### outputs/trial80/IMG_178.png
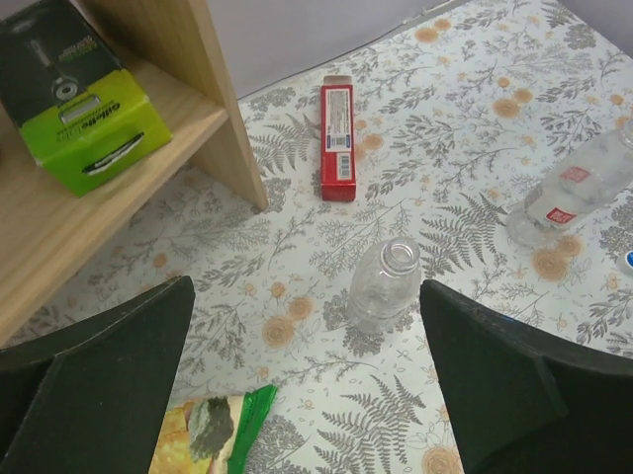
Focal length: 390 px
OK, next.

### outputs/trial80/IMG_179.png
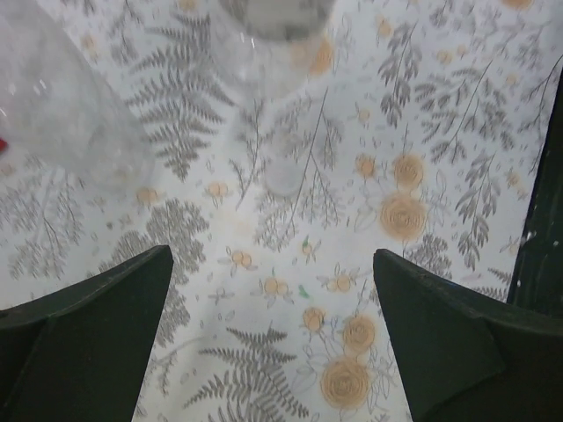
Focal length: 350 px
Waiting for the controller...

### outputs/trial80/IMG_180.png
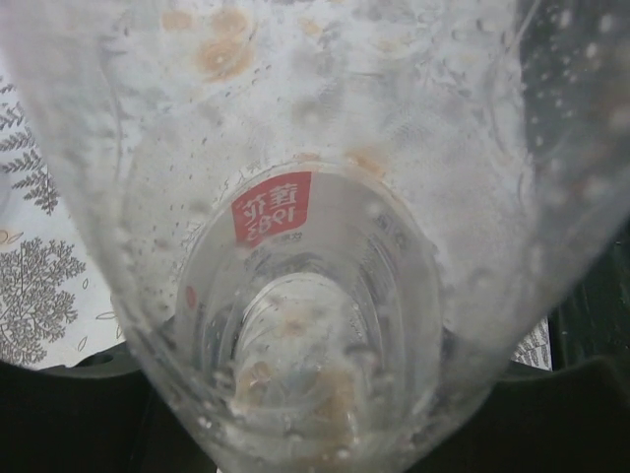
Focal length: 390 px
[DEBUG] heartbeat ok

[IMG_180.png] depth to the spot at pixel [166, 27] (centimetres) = 28.8
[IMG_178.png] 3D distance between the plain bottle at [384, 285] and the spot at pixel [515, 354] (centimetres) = 25.5
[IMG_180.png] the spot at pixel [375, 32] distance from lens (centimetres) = 31.4
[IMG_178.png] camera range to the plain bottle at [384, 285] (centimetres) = 33.4
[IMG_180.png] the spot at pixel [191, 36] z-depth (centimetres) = 28.8
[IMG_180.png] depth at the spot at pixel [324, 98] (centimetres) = 28.6
